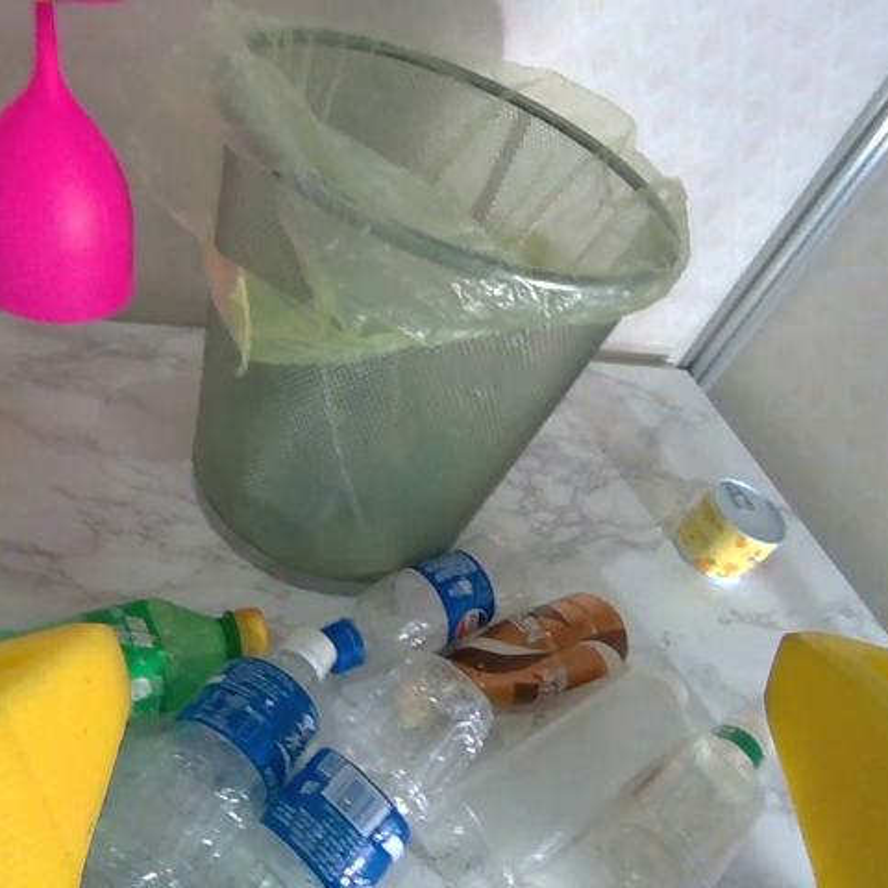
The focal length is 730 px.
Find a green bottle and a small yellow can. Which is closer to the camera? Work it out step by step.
Green bottle: at (176, 646), depth ≈ 37.5 cm
Small yellow can: at (735, 526), depth ≈ 61.9 cm
Depths: 37.5 < 61.9
Answer: green bottle
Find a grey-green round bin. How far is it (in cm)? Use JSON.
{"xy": [345, 467], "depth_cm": 40.4}
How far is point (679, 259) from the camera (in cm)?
38.0
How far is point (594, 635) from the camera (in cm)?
47.6
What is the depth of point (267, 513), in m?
0.448
